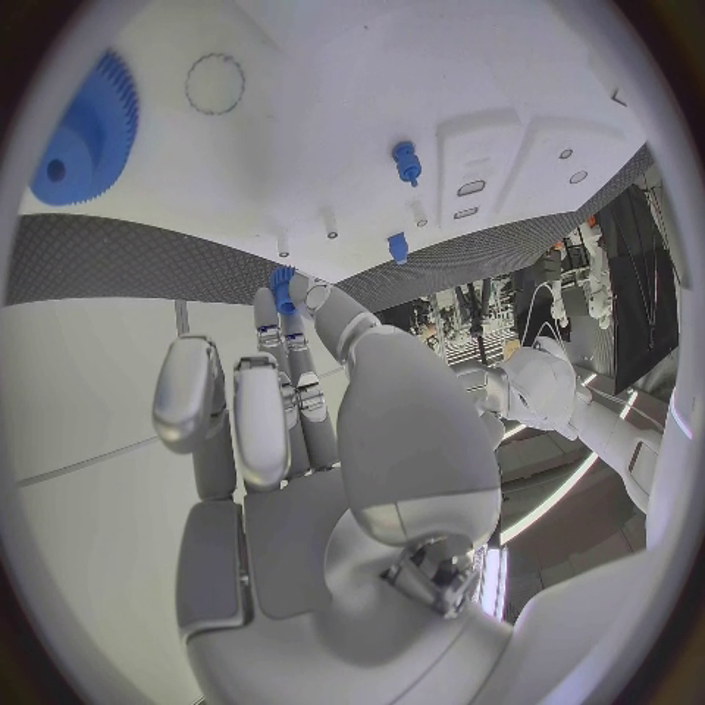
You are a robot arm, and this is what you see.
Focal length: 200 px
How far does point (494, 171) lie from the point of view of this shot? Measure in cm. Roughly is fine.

Point (494, 171) sits about 10 centimetres away.

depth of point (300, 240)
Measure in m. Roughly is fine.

I'd say 0.18 metres.

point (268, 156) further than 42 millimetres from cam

Yes

